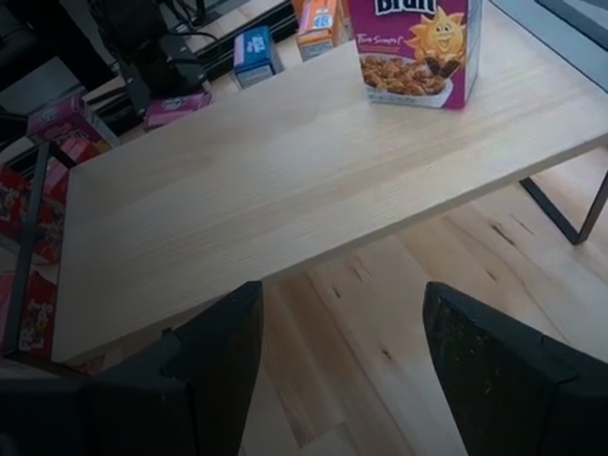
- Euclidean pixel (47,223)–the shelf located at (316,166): 420 mm
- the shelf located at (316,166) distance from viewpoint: 296 mm
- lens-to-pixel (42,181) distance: 339 mm
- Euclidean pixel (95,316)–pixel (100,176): 142 mm
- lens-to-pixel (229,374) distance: 76 mm
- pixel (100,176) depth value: 369 mm
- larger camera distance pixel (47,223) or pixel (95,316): Pixel (47,223)
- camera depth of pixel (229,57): 671 mm
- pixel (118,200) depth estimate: 343 mm
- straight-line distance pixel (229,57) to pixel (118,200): 418 mm
